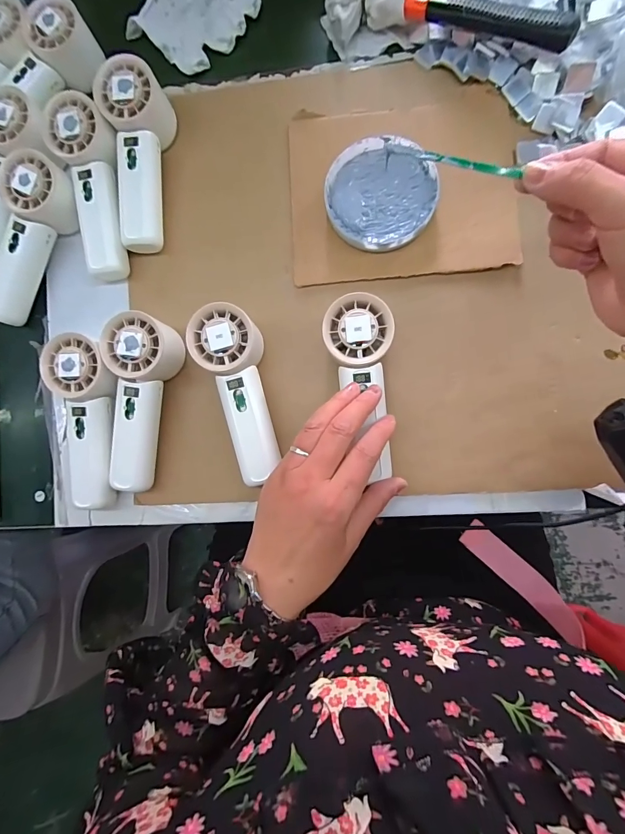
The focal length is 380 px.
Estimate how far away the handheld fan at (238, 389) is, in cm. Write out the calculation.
Edge pixels: (208, 303), (277, 465)
Real size ≈ 15.9 cm
Size in the image = √((277 − 208)² + (465 − 303)²) = 176 px
Distance from the camera = focal length × real size ÷ size in the image = 380 × 15.9 ÷ 176 = 34.3 cm
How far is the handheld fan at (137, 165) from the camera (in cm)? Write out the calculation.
Edge pixels: (120, 53), (159, 252)
Real size ≈ 19.0 cm
Size in the image = √((159 − 120)² + (252 − 53)²) = 203 px
Distance from the camera = focal length × real size ÷ size in the image = 380 × 19.0 ÷ 203 = 35.6 cm
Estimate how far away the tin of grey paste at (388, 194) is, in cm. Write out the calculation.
Edge pixels: (381, 137), (381, 252)
Real size ≈ 10.6 cm
Size in the image = 252 − 137 = 115 px
Distance from the camera = focal length × real size ÷ size in the image = 380 × 10.6 ÷ 115 = 35.0 cm
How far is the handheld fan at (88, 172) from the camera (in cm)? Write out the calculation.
Edge pixels: (65, 90), (126, 278)
Real size ≈ 18.7 cm
Size in the image = √((126 − 65)² + (278 − 90)²) = 198 px
Distance from the camera = focal length × real size ÷ size in the image = 380 × 18.7 ÷ 198 = 35.9 cm
